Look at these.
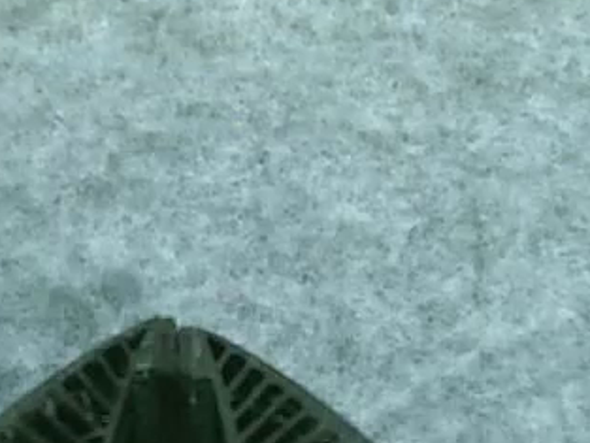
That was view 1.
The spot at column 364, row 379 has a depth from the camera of 146mm.
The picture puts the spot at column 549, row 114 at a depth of 159mm.
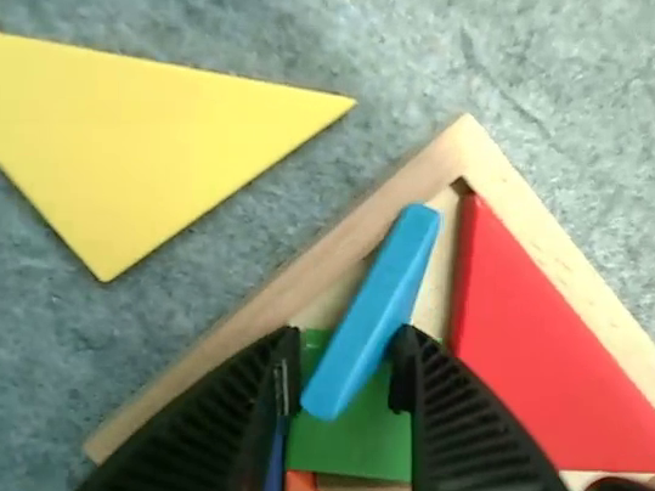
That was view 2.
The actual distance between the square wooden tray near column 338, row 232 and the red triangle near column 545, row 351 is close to 56mm.
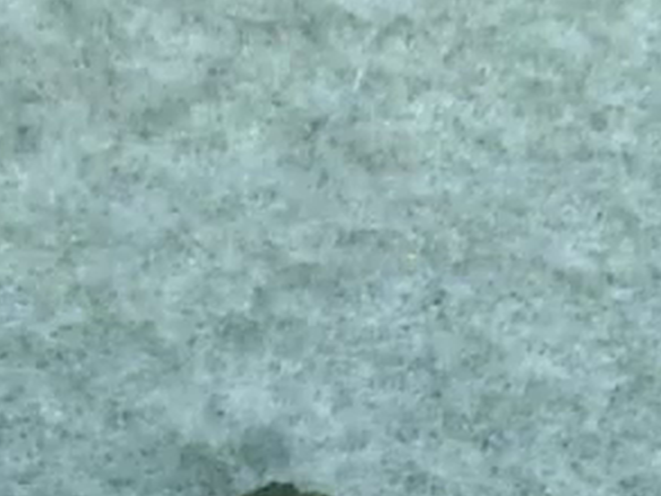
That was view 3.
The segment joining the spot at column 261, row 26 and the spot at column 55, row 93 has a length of 33mm.
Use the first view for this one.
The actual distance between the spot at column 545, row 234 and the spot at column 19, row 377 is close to 94mm.
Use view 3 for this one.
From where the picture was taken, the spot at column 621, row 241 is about 154mm away.
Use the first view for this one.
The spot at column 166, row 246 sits 145mm from the camera.
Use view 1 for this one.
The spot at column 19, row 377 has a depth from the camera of 137mm.
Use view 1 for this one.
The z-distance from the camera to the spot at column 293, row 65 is 154mm.
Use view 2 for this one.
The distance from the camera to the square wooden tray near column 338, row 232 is 120mm.
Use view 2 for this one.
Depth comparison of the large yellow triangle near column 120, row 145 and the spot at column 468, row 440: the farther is the large yellow triangle near column 120, row 145.
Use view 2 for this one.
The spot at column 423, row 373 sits 105mm from the camera.
